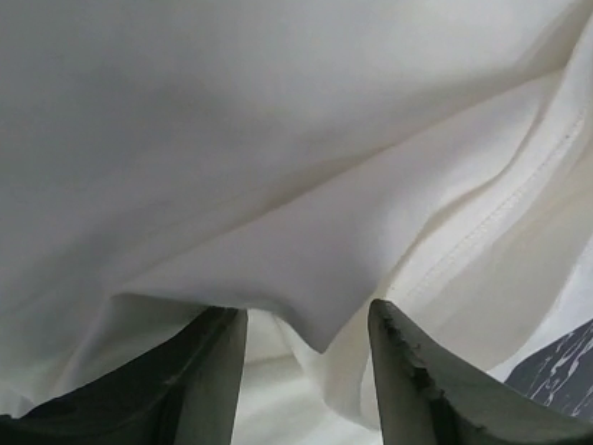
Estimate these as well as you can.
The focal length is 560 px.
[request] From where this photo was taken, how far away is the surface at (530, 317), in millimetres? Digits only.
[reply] 191
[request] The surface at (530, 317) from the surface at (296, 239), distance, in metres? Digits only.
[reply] 0.108
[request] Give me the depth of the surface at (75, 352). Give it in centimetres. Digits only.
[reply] 11.3
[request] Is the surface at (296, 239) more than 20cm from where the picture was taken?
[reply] Nope.
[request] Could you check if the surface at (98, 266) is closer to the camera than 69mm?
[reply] Nope.
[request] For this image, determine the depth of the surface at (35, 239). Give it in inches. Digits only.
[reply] 3.9
